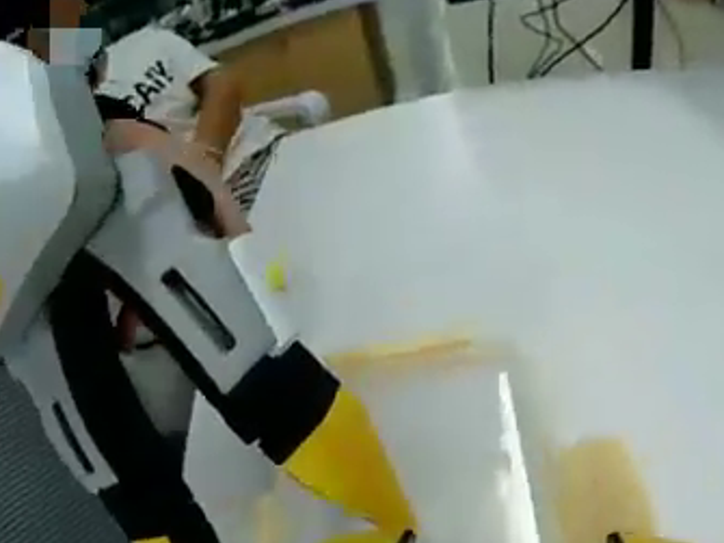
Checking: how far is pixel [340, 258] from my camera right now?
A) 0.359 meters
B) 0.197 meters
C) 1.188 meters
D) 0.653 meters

A

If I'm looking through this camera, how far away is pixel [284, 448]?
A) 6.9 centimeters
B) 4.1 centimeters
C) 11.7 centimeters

C

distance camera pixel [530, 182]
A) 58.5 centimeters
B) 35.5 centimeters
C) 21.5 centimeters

B

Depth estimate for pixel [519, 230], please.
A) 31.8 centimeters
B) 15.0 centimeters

A

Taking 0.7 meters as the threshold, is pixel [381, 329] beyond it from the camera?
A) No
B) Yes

A

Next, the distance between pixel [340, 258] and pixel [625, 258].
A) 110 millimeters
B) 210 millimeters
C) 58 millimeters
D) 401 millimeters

B

